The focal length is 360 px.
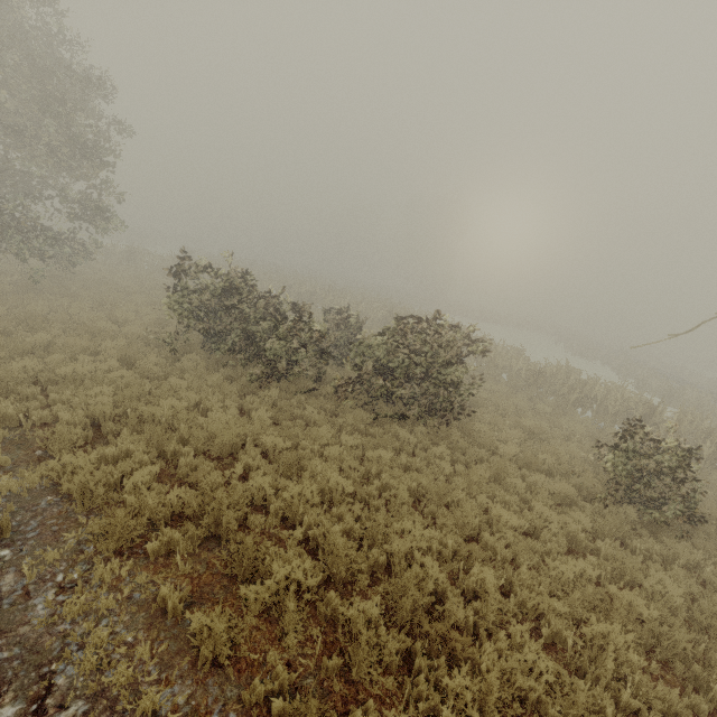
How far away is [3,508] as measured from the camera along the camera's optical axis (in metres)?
5.28

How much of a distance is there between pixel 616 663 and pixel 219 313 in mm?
12116

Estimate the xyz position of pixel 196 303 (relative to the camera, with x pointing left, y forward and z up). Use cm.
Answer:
(498, 1104, 171)

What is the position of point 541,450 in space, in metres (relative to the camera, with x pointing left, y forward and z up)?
(-5.32, 10.41, -2.68)

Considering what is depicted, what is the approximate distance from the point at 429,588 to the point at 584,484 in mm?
5990

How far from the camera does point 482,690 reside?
392 cm

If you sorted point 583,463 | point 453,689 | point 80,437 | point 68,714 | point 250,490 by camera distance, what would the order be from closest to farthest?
point 68,714
point 453,689
point 250,490
point 80,437
point 583,463

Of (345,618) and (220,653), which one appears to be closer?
(220,653)

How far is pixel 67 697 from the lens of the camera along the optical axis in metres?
3.45

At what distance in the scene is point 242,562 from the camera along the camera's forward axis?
16.2 feet

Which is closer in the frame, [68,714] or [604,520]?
[68,714]

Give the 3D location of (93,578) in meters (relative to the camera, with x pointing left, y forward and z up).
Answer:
(3.31, 4.48, -2.75)

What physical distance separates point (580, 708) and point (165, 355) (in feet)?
40.5

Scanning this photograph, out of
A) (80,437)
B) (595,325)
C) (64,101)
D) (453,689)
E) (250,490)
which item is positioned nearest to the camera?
(453,689)

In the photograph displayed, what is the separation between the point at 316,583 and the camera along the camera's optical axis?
4938 mm

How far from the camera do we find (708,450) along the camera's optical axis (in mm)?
12227

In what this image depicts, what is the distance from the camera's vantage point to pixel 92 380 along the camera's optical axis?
9070 mm

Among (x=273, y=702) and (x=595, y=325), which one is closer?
(x=273, y=702)

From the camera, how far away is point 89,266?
23.0 meters

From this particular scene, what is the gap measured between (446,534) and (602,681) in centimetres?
263

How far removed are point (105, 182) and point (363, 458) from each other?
1798 centimetres

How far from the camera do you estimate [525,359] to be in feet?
70.7
